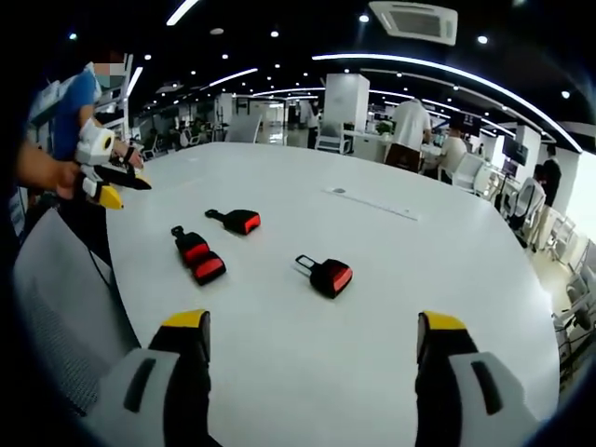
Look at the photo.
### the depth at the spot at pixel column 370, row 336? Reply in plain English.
Seen from the camera, the spot at pixel column 370, row 336 lies at a depth of 8.2 inches.

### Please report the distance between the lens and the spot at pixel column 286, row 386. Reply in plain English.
From where the picture was taken, the spot at pixel column 286, row 386 is about 6.1 inches away.

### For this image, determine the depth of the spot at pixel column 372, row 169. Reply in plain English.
The range from the camera to the spot at pixel column 372, row 169 is 34.7 inches.

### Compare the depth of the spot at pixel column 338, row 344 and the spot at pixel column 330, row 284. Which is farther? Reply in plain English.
Comparing how far the spot at pixel column 338, row 344 and the spot at pixel column 330, row 284 are from the camera, the farther is the spot at pixel column 330, row 284.

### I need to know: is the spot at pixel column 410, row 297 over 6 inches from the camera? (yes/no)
yes

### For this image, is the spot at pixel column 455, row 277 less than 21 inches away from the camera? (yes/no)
yes

